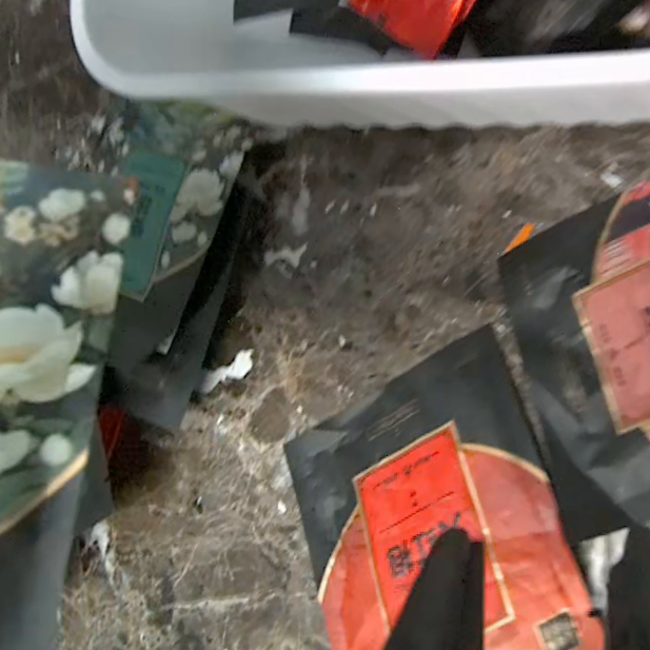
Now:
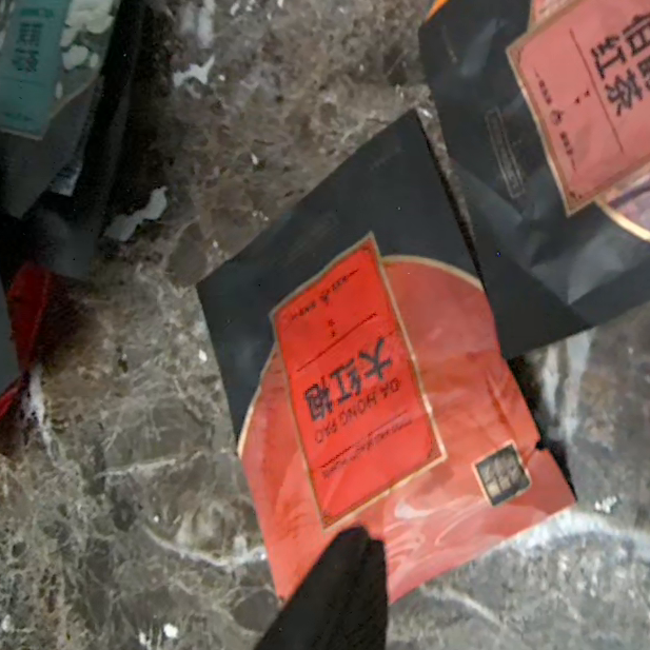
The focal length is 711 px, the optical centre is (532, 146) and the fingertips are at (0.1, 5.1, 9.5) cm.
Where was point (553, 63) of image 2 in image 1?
[611, 313]
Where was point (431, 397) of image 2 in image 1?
[501, 566]
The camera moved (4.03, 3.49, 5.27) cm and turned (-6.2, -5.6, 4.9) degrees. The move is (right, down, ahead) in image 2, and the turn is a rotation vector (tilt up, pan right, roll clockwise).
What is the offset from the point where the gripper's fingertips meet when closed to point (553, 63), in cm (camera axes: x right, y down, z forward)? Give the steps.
Same point in image 1: (611, 313)
Lens distortion: small, but non-square pixels can throw off triangulation
Depth by eye ≈ 14.9 cm
Right of the camera ≈ 0.5 cm
Down from the camera ≈ -1.6 cm
From the fingertips = (right, down, depth) - fingertips = (0.5, -1.6, 14.9) - (0.1, 5.1, 9.5) = (0.4, -6.7, 5.4) cm
Between the fingers? no
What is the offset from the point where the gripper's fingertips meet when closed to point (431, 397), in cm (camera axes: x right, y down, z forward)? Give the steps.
Same point in image 1: (501, 566)
Lens distortion: small
Without the rotation = (501, 566) rotated by (6.2, 5.6, -4.9) degrees = (601, 467)
Disparity in x = 601 - 431 = 170 px
Pixels from centre = 601 - 532 = 69 px
Depth = (focal length × move right - pixels from centre × move ahead) / disparity = (711 × 4.03 - 69 × 5.27) / 170 = (2865.33 - 363.63) / 170 = 2501.7 / 170 = 14.7 cm
Right of the camera ≈ -2.1 cm
Down from the camera ≈ 4.9 cm
From the fingertips = (right, down, depth) - fingertips = (-2.1, 4.9, 14.7) - (0.1, 5.1, 9.5) = (-2.2, -0.2, 5.2) cm
Between the fingers? no
